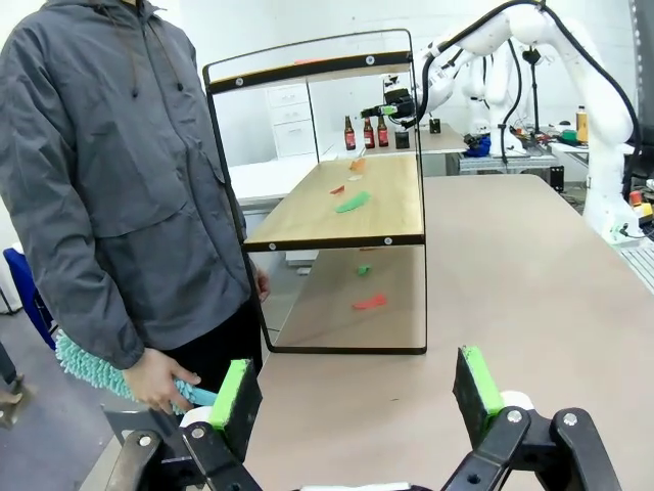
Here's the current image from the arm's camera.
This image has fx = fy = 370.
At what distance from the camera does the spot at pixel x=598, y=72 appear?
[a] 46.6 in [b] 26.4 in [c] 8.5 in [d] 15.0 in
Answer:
b
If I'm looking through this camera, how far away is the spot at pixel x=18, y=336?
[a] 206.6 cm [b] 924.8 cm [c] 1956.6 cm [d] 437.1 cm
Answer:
a
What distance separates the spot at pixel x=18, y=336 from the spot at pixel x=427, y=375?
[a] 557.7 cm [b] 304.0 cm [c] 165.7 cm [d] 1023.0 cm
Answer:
b
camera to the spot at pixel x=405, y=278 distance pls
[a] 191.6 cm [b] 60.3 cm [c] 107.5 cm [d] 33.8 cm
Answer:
b
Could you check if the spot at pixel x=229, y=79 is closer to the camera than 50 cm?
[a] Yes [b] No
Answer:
a
